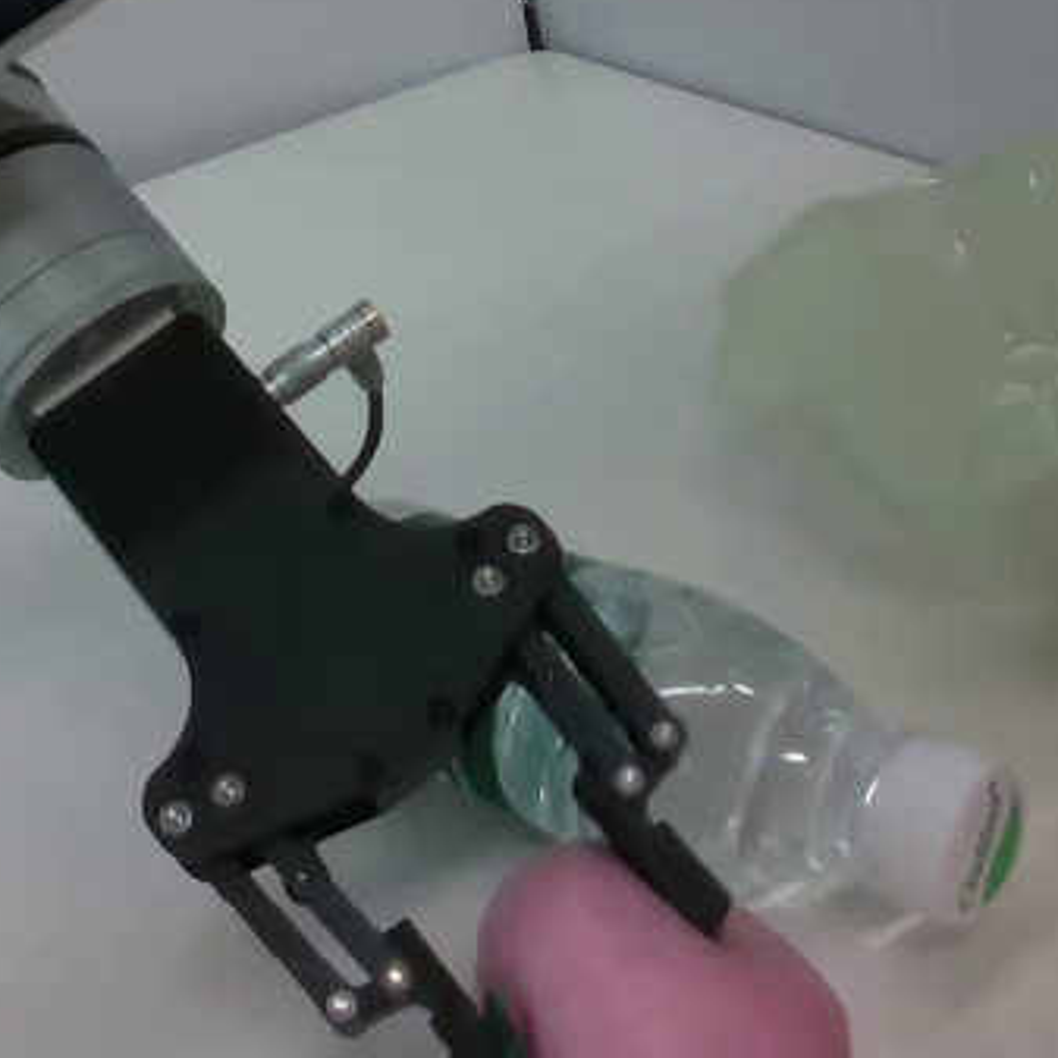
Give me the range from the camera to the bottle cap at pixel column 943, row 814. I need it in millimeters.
356 mm
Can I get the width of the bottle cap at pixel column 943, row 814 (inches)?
1.2 in
